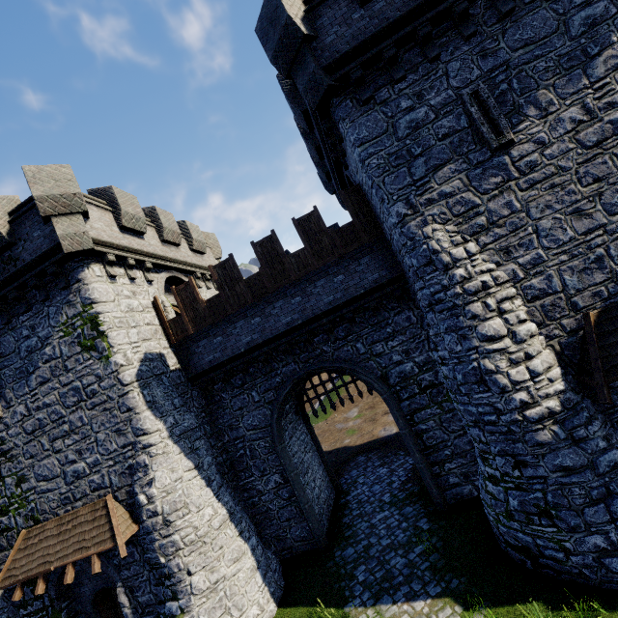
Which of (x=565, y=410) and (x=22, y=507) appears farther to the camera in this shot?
(x=22, y=507)

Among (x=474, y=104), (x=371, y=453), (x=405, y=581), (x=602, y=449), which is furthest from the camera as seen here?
(x=371, y=453)

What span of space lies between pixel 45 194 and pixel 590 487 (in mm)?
17493

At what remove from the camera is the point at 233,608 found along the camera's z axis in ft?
31.6

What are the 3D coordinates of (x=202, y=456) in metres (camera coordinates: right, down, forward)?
(-3.94, 5.43, 11.40)

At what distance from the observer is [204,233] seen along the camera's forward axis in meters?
20.6

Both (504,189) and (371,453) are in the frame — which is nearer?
(504,189)

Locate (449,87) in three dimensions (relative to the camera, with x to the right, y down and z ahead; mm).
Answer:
(3836, -6051, 8438)

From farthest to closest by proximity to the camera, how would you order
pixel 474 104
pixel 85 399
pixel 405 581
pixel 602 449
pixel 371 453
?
pixel 371 453, pixel 85 399, pixel 405 581, pixel 474 104, pixel 602 449

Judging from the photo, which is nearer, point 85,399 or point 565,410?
point 565,410

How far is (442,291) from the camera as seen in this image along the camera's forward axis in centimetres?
834

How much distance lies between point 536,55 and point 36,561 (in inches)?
853

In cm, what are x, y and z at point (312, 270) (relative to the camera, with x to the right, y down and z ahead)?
(13, -146, 1186)

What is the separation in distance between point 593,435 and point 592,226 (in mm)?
5067

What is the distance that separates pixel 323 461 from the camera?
53.5 ft

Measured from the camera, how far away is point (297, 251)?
1197cm

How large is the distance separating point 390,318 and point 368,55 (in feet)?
27.0

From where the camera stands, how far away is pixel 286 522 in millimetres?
12781

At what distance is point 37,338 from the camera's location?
11.5 m

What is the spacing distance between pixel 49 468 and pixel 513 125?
18.6 metres

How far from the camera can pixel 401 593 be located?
29.1 ft

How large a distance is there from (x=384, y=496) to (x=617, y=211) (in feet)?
43.3

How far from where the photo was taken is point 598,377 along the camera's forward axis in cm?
691
